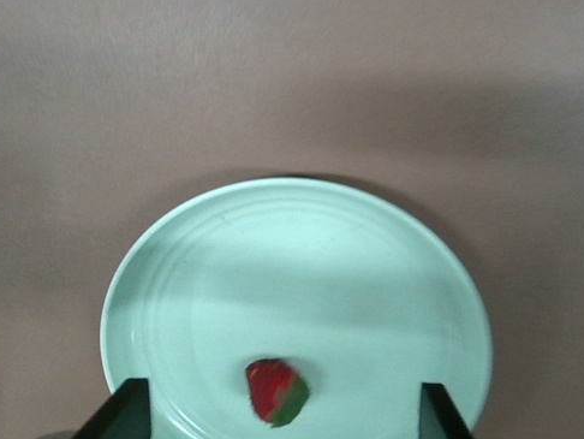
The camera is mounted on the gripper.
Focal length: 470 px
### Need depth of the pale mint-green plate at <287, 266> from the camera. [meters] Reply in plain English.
Measured from the camera, the pale mint-green plate at <287, 266> is 0.242 meters away.

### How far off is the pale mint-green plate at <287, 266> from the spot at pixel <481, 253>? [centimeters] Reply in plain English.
The segment joining the spot at pixel <481, 253> and the pale mint-green plate at <287, 266> has a length of 10.0 centimeters.

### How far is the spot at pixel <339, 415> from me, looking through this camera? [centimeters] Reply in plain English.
The distance from the camera to the spot at pixel <339, 415> is 26.4 centimeters.

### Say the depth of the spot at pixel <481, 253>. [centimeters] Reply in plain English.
From the viewpoint of this photo, the spot at pixel <481, 253> is 23.4 centimeters away.

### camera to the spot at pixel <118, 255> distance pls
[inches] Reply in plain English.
Measured from the camera, the spot at pixel <118, 255> is 10.1 inches away.

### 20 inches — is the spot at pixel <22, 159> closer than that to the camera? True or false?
true

